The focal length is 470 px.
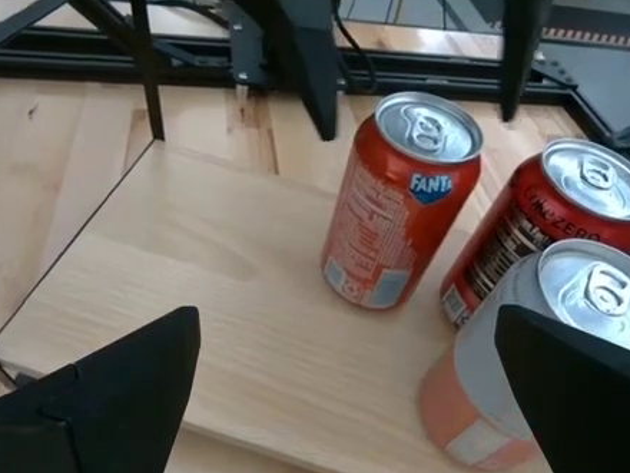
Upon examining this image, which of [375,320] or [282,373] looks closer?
[282,373]

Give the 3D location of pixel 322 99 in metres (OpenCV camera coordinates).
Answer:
(0.004, -0.064, 0.219)

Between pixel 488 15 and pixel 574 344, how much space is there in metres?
3.08

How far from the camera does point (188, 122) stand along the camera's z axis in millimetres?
454

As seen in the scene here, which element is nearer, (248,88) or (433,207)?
(433,207)

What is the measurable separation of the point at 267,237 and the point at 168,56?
26.9 cm

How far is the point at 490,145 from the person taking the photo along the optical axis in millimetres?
517

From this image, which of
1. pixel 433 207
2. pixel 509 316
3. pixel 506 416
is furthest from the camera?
pixel 433 207

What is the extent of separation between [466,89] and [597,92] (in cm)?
221.5

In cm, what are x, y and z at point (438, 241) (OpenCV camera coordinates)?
(7.0, 0.3, 26.3)

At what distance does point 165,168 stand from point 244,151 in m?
0.10

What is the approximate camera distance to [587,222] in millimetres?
211

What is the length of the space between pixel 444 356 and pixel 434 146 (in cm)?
10.7

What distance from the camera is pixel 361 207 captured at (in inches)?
9.69

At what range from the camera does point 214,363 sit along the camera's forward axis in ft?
0.87

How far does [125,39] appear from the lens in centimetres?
43.7

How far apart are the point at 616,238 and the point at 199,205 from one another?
0.842 ft

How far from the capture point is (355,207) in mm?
250

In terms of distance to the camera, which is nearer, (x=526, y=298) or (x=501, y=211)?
(x=526, y=298)

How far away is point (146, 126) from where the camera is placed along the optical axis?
0.44 m

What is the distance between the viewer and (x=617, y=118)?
2.20 metres

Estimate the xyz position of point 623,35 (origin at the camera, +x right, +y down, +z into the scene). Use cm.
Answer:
(184.2, -120.1, 278.7)

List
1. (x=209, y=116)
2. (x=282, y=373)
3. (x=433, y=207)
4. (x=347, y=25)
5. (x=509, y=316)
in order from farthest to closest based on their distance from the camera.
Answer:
1. (x=347, y=25)
2. (x=209, y=116)
3. (x=282, y=373)
4. (x=433, y=207)
5. (x=509, y=316)
